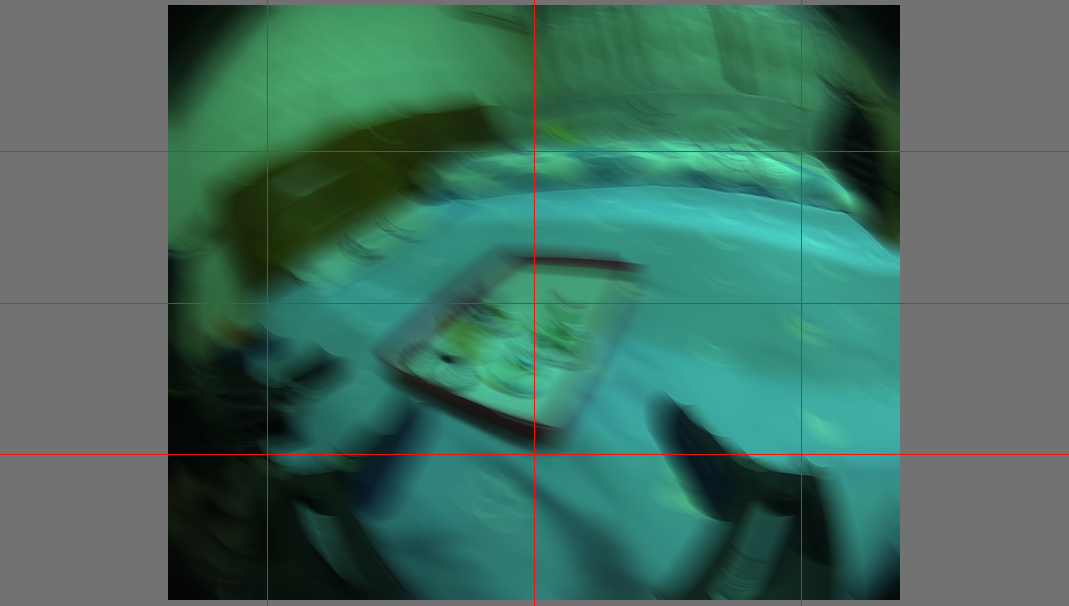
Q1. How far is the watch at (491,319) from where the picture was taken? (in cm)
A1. 33.6 centimeters

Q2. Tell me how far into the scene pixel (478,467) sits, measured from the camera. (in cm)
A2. 19.0 centimeters

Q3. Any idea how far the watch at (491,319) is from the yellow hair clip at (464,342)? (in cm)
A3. 5.1 centimeters

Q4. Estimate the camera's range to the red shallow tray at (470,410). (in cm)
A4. 22.7 centimeters

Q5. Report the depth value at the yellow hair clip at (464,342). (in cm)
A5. 29.8 centimeters

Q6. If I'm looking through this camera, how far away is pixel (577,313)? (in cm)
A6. 33.9 centimeters

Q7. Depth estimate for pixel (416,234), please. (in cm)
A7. 85.1 centimeters

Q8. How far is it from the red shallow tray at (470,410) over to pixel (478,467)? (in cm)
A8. 5.2 centimeters

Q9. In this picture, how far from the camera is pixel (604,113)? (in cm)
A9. 130.3 centimeters

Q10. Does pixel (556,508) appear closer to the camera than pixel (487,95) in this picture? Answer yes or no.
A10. yes

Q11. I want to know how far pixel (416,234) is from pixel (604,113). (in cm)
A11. 129.8 centimeters

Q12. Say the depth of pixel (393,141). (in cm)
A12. 106.7 centimeters

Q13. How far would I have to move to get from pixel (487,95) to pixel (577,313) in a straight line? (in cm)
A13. 205.6 centimeters

